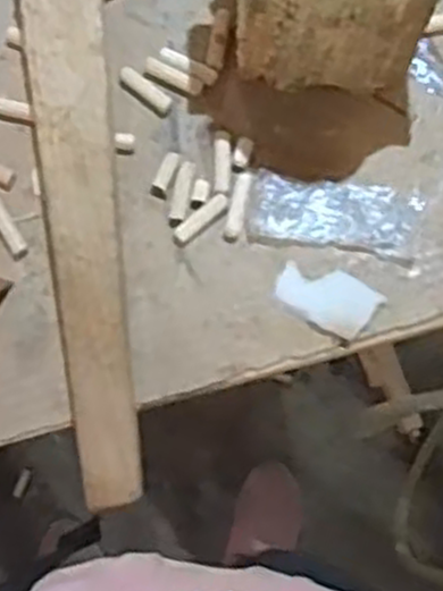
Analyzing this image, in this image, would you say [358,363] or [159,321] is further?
[358,363]

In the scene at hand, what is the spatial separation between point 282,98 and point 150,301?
0.16 meters

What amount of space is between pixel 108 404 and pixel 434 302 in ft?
0.68

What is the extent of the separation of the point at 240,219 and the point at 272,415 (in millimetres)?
825

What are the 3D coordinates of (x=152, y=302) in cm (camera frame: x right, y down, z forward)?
(-4.3, 0.4, 55.5)

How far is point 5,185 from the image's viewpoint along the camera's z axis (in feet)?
1.85

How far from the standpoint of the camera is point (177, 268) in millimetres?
558

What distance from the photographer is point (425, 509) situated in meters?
1.31

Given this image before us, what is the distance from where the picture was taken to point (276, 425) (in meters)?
1.35

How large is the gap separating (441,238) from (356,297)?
67 millimetres

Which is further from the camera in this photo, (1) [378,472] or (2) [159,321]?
(1) [378,472]

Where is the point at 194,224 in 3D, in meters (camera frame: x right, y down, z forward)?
(-0.017, -0.045, 0.558)

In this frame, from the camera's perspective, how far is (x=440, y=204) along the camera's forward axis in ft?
1.84

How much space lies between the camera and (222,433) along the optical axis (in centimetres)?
135.5

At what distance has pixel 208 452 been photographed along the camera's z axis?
1361 mm

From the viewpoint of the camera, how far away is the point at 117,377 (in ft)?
1.70

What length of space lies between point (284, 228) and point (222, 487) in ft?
2.84

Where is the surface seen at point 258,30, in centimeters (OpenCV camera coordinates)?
(2.1, -14.9, 49.5)

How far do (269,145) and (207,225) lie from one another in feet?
0.21

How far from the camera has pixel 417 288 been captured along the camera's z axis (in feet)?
1.82
